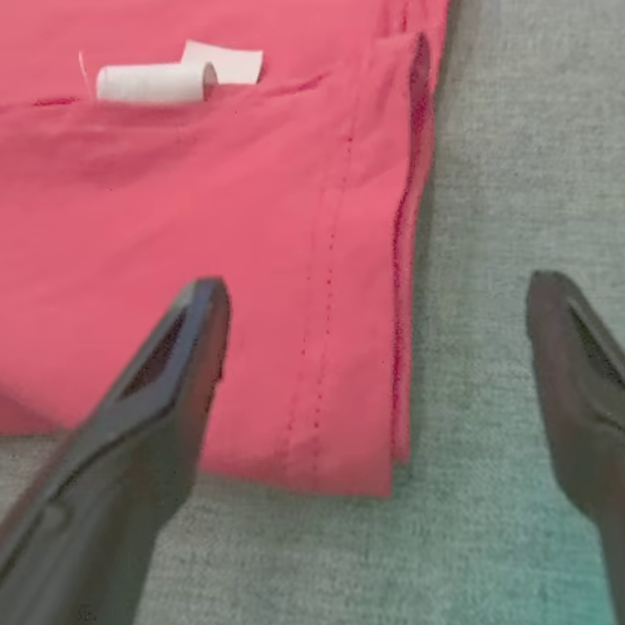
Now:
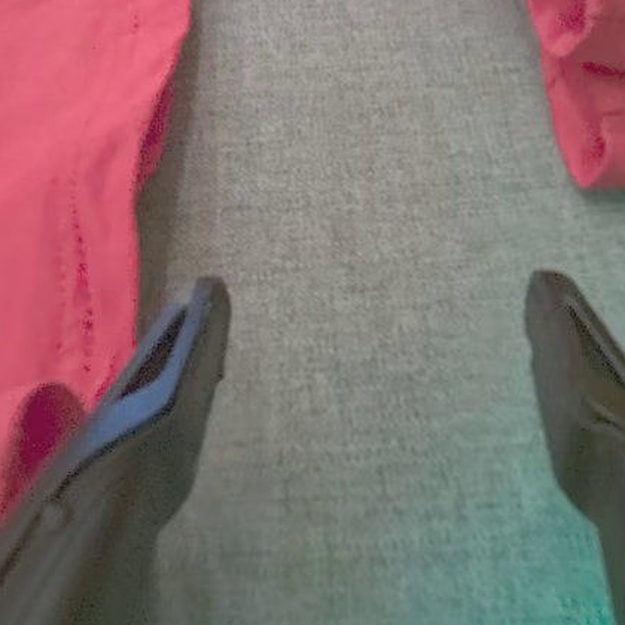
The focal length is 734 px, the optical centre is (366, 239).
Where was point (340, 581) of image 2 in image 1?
out of view
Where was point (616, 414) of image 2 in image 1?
on the gripper
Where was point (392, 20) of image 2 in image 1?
out of view
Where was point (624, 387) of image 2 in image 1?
on the gripper
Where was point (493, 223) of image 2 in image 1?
out of view
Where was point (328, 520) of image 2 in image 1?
out of view
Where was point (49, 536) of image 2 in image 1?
on the gripper
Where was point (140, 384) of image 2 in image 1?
on the gripper
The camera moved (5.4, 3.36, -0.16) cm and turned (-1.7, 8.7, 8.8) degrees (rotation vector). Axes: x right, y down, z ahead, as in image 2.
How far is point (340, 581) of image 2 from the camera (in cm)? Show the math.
Match in image 1: out of view, so can't triangulate
Depth ≈ 9.9 cm
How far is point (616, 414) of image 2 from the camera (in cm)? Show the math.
Match in image 1: it moves with the camera, so can't triangulate
Depth ≈ 7.8 cm
